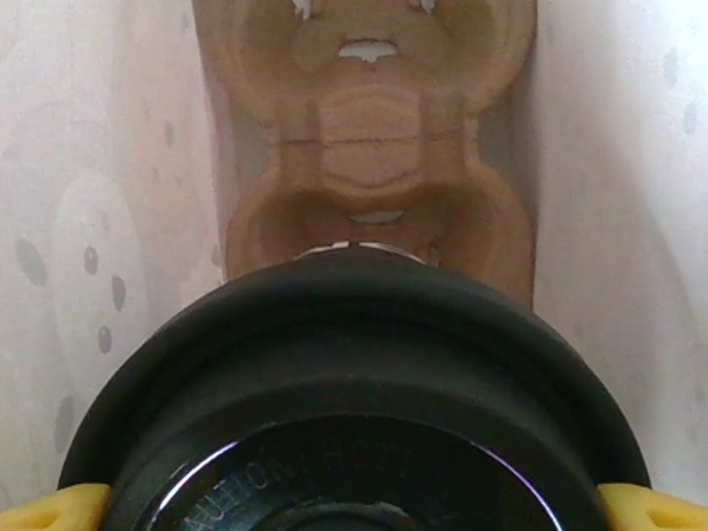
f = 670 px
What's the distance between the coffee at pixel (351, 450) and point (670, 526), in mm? Around 40 millimeters.
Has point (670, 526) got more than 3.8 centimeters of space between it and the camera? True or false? true
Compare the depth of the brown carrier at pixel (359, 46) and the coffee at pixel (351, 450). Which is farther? The brown carrier is further away.
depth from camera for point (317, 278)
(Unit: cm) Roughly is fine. Approximately 8 centimeters.
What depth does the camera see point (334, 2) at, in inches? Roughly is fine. Roughly 10 inches.
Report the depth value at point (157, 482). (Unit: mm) The depth is 74 millimeters.
